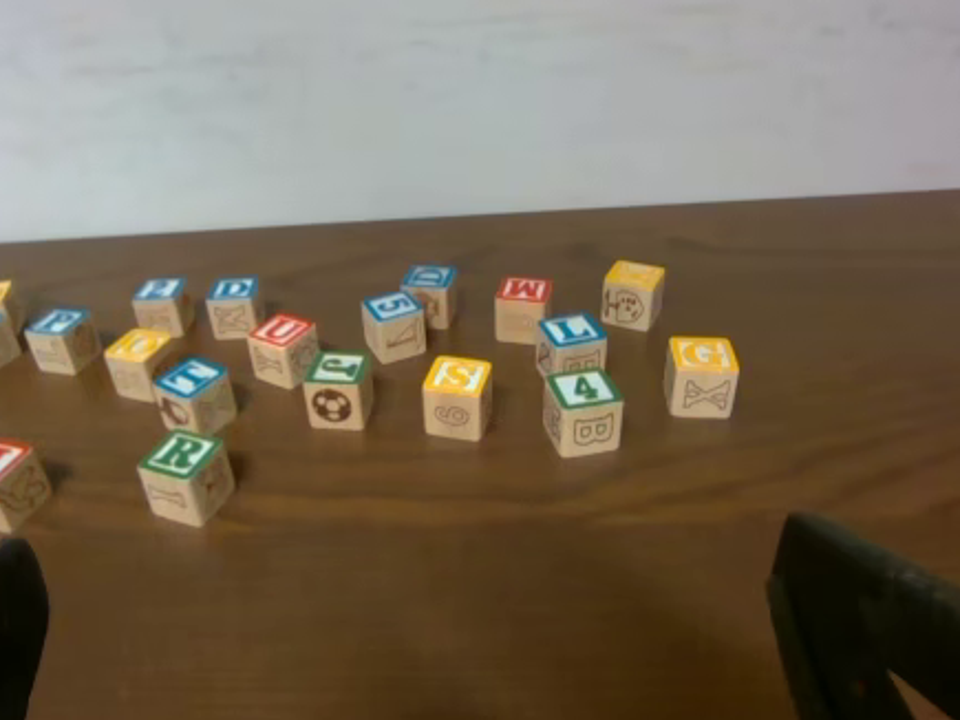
the cube at [700, 365] distance to camera (inches)	14.0
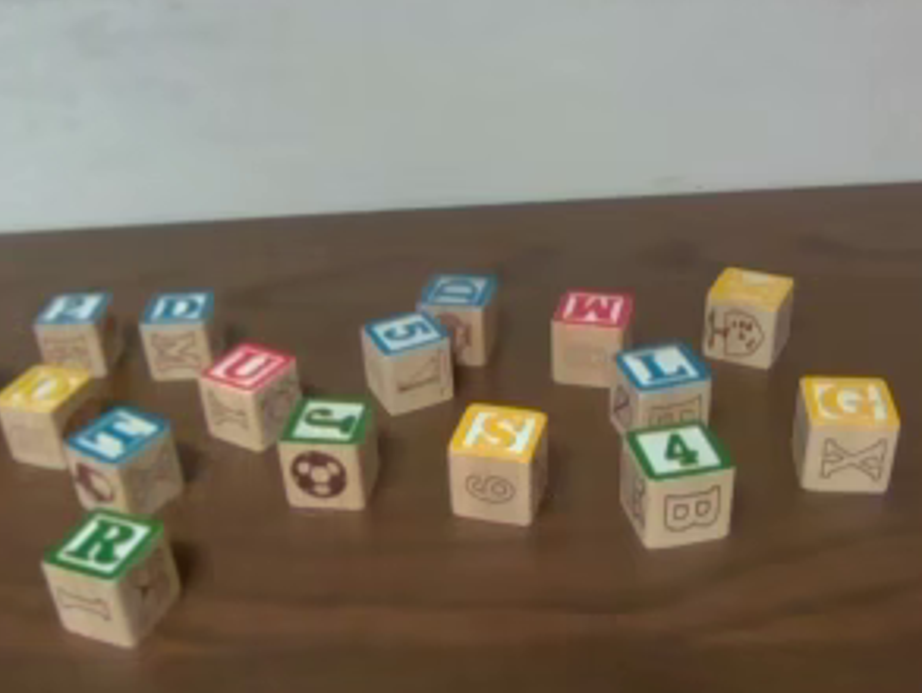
the cube at [501, 433] distance to camera (inches)	14.3
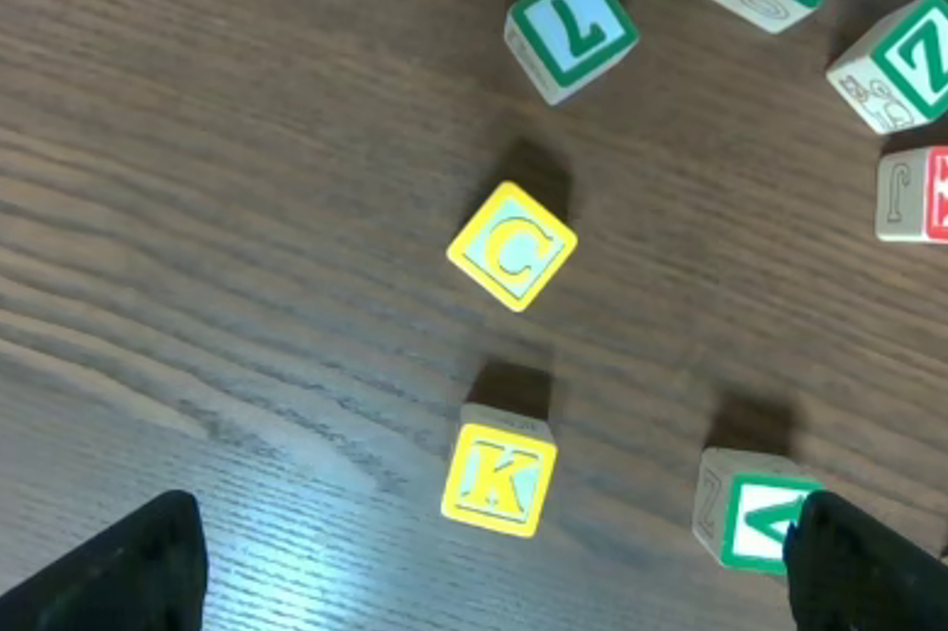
the yellow cube at [515, 244] distance to camera (inches)	9.5
